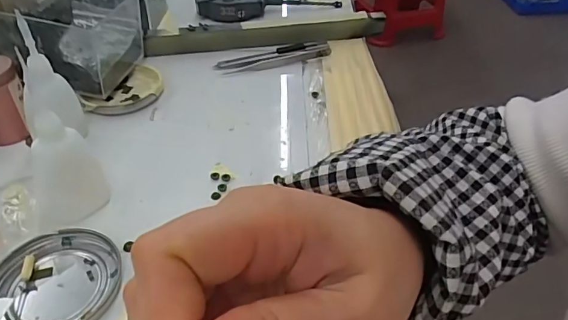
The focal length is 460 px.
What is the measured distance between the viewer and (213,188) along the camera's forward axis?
1.182ft

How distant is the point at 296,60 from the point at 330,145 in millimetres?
140

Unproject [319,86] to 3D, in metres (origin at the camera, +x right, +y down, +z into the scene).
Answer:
(0.036, -0.074, 0.466)

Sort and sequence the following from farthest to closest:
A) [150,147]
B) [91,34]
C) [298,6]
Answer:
1. [298,6]
2. [91,34]
3. [150,147]

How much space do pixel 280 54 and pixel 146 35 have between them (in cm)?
14.6

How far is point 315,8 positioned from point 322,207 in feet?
1.660

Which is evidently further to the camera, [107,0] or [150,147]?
[107,0]

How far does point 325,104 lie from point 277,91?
63mm

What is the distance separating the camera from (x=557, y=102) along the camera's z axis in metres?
0.316

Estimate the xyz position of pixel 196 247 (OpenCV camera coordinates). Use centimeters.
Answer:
(-2.4, 2.4, 12.9)

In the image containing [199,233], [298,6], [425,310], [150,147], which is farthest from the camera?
[298,6]

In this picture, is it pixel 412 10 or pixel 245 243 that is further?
pixel 412 10

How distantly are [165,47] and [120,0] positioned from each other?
6.9 cm

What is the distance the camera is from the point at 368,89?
1.514 ft

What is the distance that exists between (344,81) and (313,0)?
22.1 cm

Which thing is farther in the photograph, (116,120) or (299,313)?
(116,120)

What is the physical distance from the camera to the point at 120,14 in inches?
18.33

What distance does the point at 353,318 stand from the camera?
0.144 meters

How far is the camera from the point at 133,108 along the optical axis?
431 mm

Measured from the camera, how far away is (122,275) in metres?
0.298

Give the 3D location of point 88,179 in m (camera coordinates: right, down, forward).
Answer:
(-0.137, 0.013, 0.322)

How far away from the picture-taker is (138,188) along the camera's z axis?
0.365 meters

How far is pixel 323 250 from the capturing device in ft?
0.485
